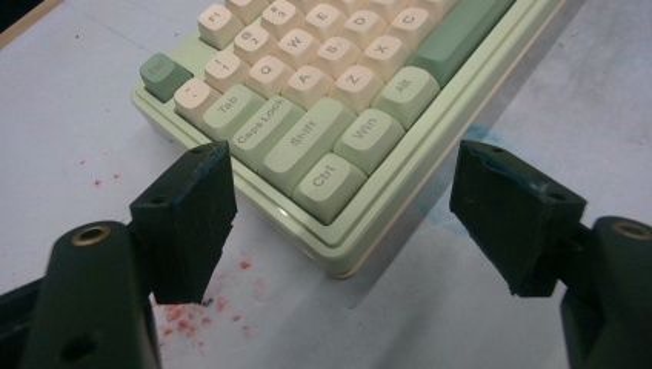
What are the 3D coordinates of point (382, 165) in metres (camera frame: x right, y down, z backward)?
(0.020, -0.007, -0.120)

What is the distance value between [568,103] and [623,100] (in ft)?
0.061

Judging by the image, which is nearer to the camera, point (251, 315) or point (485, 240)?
point (485, 240)

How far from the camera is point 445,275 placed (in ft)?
0.387

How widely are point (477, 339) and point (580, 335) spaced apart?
46mm

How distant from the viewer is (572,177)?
12.2cm

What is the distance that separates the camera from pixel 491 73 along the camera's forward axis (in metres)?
0.131

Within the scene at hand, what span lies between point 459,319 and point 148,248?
96 mm

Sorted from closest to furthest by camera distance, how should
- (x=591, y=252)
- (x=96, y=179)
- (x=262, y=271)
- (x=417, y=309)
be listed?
(x=591, y=252) → (x=417, y=309) → (x=262, y=271) → (x=96, y=179)

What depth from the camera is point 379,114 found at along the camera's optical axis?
12.2 centimetres

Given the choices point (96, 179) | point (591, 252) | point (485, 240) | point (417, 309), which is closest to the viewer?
point (591, 252)

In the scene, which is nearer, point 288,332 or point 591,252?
point 591,252

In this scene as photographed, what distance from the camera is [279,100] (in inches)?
5.34

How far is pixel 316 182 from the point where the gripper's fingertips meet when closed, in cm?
1.2

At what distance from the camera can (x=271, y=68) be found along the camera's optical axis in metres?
0.145

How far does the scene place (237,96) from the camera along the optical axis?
14.1cm

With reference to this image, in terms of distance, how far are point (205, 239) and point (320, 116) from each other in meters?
0.064

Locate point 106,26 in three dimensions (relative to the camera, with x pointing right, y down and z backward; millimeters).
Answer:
(-178, -128, -269)

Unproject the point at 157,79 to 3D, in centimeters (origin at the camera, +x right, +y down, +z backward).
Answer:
(-7.8, -4.9, -15.3)

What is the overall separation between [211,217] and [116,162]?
13.6cm

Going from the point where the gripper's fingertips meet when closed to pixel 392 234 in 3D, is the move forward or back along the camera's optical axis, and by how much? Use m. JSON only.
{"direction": "forward", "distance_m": 0.022}

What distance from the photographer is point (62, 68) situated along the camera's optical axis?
25.5cm

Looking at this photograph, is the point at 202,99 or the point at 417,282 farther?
the point at 202,99

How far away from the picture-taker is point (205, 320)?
0.434 feet

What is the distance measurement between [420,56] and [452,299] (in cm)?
9.1

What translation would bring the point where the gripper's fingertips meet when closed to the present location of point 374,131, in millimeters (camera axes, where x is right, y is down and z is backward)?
(12, -14, -11)

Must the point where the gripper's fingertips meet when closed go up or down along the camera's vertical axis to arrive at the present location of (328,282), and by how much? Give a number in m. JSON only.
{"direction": "down", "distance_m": 0.042}
